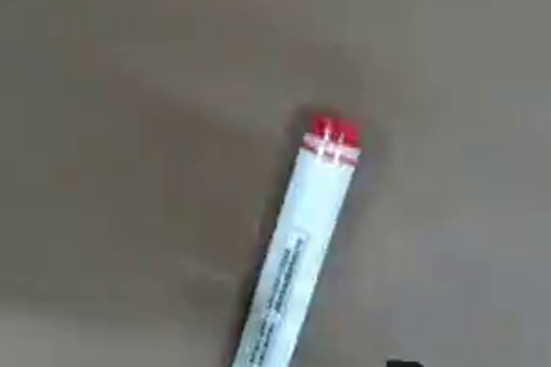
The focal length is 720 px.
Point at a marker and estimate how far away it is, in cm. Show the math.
Position in the image: (328, 152)
Opposite edges: (242, 341), (289, 356)
Size in the image = √((289 − 242)² + (356 − 341)²) = 49 px
Physical size ≈ 1.2 cm
Depth = focal length × physical size / size in the image = 720 × 1.2 / 49 = 17.6 cm
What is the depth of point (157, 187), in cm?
18.6
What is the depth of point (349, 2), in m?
0.181
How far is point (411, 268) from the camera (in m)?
0.194
